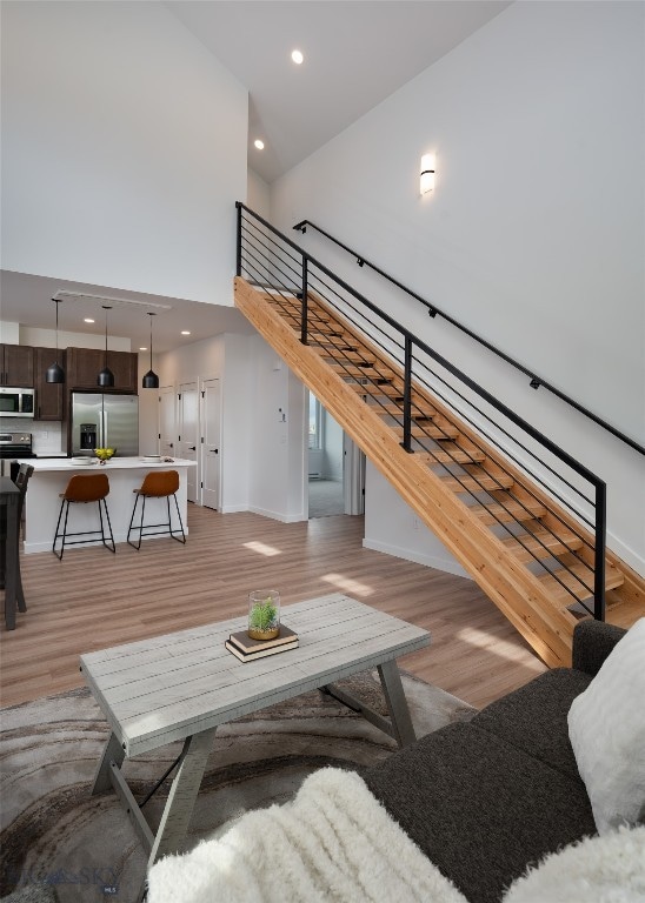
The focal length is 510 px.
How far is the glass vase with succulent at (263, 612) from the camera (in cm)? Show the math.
Endpoints: (263, 590), (263, 641)
Real size ≈ 19.7 cm
Apparent size = 641 - 590 = 51 px
Distance = focal length × real size / apparent size = 510 × 19.7 / 51 = 197.0 cm
